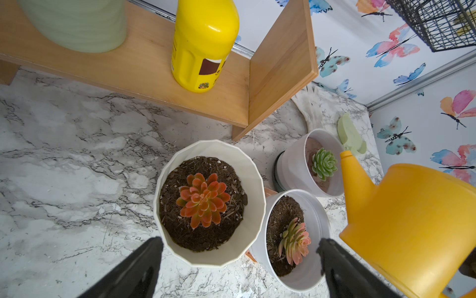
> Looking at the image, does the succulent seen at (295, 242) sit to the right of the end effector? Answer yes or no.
Yes
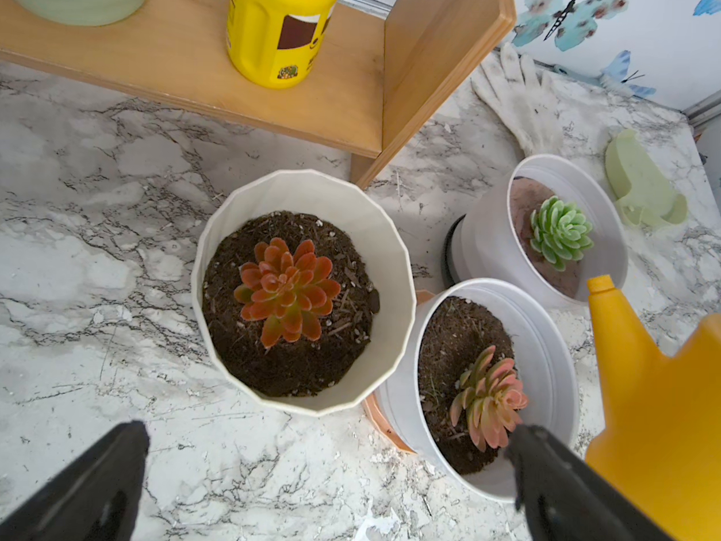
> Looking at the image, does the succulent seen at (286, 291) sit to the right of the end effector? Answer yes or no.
No
